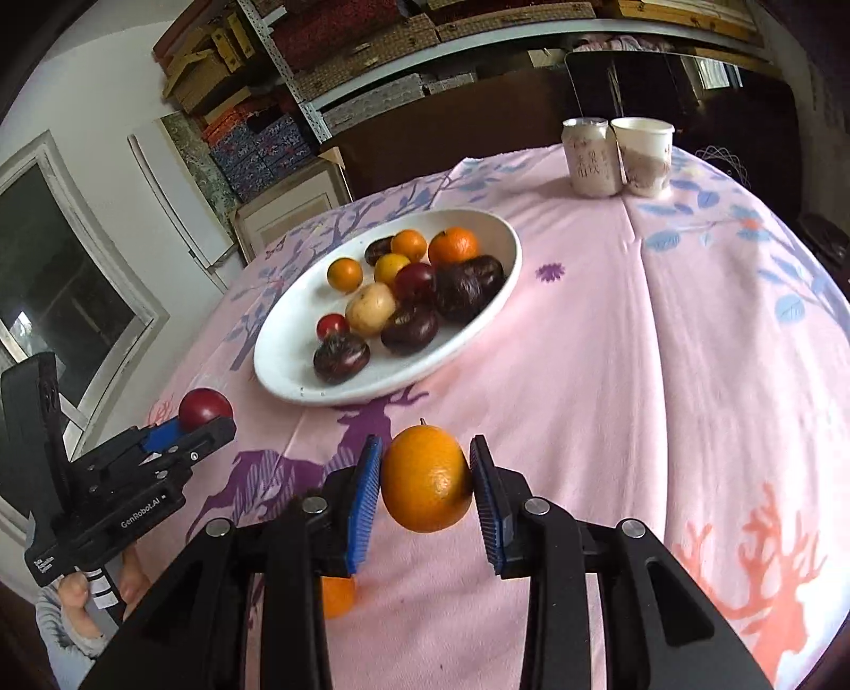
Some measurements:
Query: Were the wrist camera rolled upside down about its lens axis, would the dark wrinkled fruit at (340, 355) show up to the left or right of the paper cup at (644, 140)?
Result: Right
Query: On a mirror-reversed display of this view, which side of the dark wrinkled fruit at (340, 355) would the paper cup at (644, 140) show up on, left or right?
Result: Left
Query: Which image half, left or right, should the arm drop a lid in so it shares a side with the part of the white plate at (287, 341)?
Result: Left
